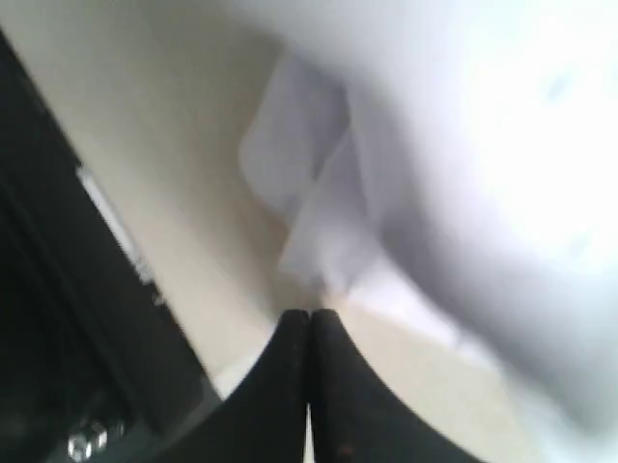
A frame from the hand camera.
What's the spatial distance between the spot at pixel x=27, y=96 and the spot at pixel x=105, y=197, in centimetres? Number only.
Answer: 3.3
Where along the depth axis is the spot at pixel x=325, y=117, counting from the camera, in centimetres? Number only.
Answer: 10.9
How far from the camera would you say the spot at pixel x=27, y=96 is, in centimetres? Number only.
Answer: 13.0
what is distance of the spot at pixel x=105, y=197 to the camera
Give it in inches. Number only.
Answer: 5.3
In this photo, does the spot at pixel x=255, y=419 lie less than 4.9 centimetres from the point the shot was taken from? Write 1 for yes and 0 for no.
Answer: 0
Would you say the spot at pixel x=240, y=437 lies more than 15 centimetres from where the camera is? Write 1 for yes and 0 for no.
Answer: 0
